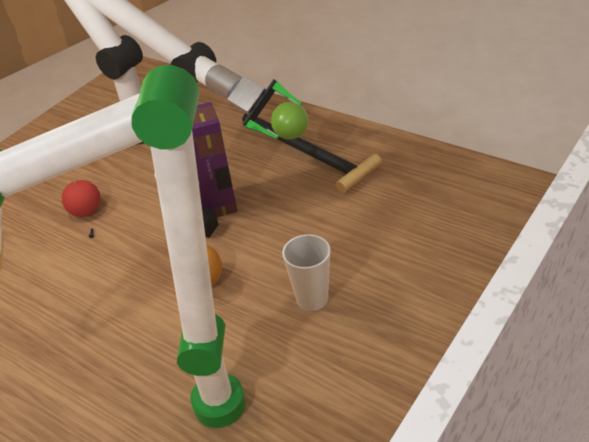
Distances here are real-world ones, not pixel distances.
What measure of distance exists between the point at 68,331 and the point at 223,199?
14.55 inches

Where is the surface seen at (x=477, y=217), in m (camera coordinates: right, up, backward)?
(0.334, 0.006, -1.349)

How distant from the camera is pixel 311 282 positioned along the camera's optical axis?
116.6 cm

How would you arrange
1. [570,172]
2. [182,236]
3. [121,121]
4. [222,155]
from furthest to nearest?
[222,155] > [182,236] > [121,121] > [570,172]

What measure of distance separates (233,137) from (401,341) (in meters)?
0.661

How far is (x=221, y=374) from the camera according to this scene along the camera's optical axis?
1030mm

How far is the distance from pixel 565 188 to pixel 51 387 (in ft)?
3.007

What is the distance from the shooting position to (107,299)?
1.290m

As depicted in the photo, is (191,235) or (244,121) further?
(244,121)

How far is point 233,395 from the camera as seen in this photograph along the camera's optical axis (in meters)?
1.072

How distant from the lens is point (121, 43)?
1.510 meters

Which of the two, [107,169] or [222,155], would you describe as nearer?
[222,155]

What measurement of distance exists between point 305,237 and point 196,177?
0.419 m

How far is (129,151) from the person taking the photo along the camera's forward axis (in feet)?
5.299

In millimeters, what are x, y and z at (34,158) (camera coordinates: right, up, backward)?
(-265, 64, -752)

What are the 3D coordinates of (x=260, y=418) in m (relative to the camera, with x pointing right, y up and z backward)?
(-0.050, -0.289, -1.080)

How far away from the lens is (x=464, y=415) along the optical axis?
40.2 cm

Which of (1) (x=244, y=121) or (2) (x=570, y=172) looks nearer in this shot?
(2) (x=570, y=172)

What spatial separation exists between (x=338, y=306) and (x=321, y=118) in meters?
0.552

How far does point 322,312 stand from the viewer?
1218 mm

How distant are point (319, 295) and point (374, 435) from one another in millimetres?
251

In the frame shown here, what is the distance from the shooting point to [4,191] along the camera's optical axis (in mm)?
772

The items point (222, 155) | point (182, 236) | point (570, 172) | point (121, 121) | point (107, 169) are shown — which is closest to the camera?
point (570, 172)
